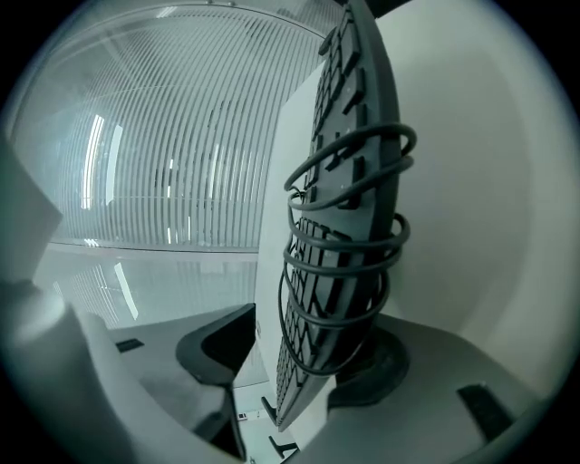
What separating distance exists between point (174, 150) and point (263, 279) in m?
0.435

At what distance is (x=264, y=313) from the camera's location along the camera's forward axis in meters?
0.371

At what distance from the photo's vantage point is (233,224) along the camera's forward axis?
38.8 cm

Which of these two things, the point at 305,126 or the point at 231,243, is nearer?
the point at 305,126

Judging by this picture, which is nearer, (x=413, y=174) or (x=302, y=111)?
(x=413, y=174)

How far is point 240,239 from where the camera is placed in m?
0.409

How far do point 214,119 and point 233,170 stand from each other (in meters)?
0.161

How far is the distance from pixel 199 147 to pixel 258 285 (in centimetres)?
44.9

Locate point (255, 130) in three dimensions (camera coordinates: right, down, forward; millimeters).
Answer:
(-105, -300, 332)

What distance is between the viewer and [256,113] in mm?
315

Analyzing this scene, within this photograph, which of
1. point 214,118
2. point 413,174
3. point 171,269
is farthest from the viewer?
point 171,269

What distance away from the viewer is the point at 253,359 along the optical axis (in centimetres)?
57.1

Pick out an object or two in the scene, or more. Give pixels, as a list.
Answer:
- cable [349,264]

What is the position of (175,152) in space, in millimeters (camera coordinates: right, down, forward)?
(-310, -219, 266)

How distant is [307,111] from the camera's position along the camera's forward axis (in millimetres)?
174

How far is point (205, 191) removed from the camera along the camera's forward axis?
0.331 m

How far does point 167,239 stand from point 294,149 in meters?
0.413

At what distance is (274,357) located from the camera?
30.2 cm
